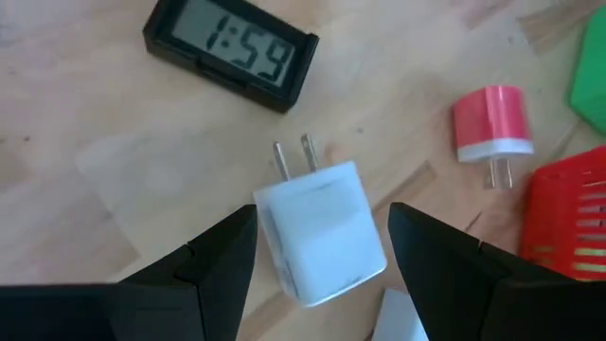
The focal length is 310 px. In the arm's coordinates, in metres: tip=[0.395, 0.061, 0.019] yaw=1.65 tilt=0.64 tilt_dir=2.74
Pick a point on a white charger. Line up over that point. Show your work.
White charger: at (320, 230)
Going straight down, the gripper lands at: (329, 222)
Offset right in the picture ≈ -0.003 m
Offset up in the picture ≈ -0.003 m
Picture right, in the arm's axes = (cos(yaw), sin(yaw)) = (cos(1.65), sin(1.65)) = (-0.079, 0.997)
Picture up, in the arm's axes = (-sin(yaw), cos(yaw)) = (-0.997, -0.079)
Move = offset right · picture right + offset up · picture up = -0.003 · (-0.079, 0.997) + (-0.003) · (-0.997, -0.079) = (0.003, -0.003) m
New position = tip + move = (0.395, 0.061) + (0.003, -0.003) = (0.398, 0.058) m
Distance to move = √(0.003² + (-0.003)²) = 0.004 m
Lined up to begin with (within 0.02 m)? 0.004 < 0.02, so yes
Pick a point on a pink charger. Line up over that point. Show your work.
Pink charger: at (490, 123)
Going straight down, the gripper lands at: (329, 222)
Offset right in the picture ≈ 0.089 m
Offset up in the picture ≈ 0.049 m
Picture right, in the arm's axes = (cos(yaw), sin(yaw)) = (cos(1.65), sin(1.65)) = (-0.079, 0.997)
Picture up, in the arm's axes = (-sin(yaw), cos(yaw)) = (-0.997, -0.079)
Move = offset right · picture right + offset up · picture up = 0.089 · (-0.079, 0.997) + 0.049 · (-0.997, -0.079) = (-0.056, 0.085) m
New position = tip + move = (0.395, 0.061) + (-0.056, 0.085) = (0.339, 0.146) m
Distance to move = √((-0.056)² + 0.085²) = 0.102 m
Lined up to begin with (within 0.02 m)? 0.102 ≥ 0.02, so no
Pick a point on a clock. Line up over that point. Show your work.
Clock: at (230, 52)
Going straight down, the gripper lands at: (329, 222)
Offset right in the picture ≈ -0.037 m
Offset up in the picture ≈ 0.067 m
Picture right, in the arm's axes = (cos(yaw), sin(yaw)) = (cos(1.65), sin(1.65)) = (-0.079, 0.997)
Picture up, in the arm's axes = (-sin(yaw), cos(yaw)) = (-0.997, -0.079)
Move = offset right · picture right + offset up · picture up = -0.037 · (-0.079, 0.997) + 0.067 · (-0.997, -0.079) = (-0.064, -0.042) m
New position = tip + move = (0.395, 0.061) + (-0.064, -0.042) = (0.331, 0.019) m
Distance to move = √((-0.064)² + (-0.042)²) = 0.077 m
Lined up to begin with (within 0.02 m)? 0.077 ≥ 0.02, so no
